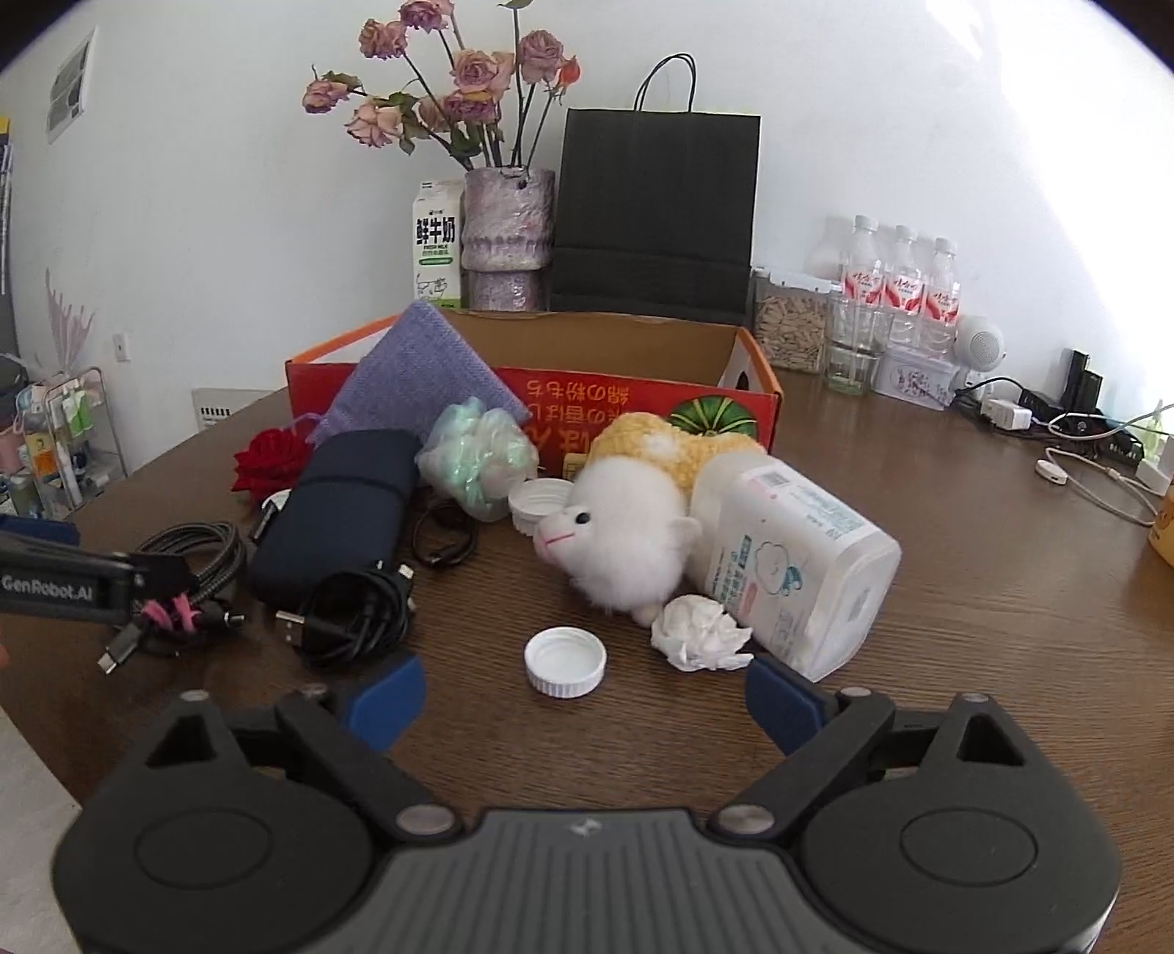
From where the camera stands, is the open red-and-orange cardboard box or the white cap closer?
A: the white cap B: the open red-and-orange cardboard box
A
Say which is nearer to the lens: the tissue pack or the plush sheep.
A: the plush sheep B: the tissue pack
B
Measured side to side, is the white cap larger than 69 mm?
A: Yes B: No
B
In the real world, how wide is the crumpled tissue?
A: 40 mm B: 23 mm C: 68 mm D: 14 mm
A
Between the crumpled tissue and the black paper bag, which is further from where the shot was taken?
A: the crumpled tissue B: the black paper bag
B
